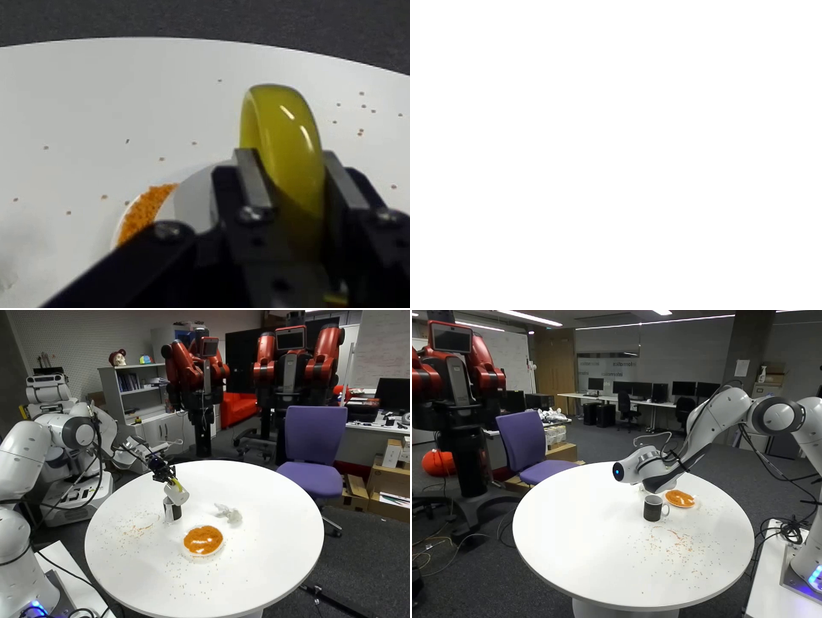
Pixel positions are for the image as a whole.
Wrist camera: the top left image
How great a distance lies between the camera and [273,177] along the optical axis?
0.497 feet

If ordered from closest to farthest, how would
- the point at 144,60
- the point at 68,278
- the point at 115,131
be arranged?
the point at 68,278
the point at 115,131
the point at 144,60

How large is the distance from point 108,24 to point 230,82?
190.9cm

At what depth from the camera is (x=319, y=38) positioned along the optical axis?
2254 mm

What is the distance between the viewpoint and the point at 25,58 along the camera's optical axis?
2.331ft

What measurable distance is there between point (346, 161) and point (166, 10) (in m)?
2.103

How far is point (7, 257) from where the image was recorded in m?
0.457

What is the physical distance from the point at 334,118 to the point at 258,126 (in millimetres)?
434

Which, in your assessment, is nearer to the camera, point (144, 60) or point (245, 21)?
point (144, 60)

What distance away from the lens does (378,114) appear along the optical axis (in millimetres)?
586

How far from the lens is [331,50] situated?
7.152 feet

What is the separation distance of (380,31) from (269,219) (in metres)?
2.305

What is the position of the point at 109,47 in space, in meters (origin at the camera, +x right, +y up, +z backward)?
(-0.121, 0.136, -0.724)

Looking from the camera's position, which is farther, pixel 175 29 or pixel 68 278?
pixel 175 29

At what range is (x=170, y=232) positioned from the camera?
4.72 inches

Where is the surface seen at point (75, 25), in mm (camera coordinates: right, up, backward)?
(-560, 558, -2453)

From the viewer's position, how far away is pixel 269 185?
14.8cm
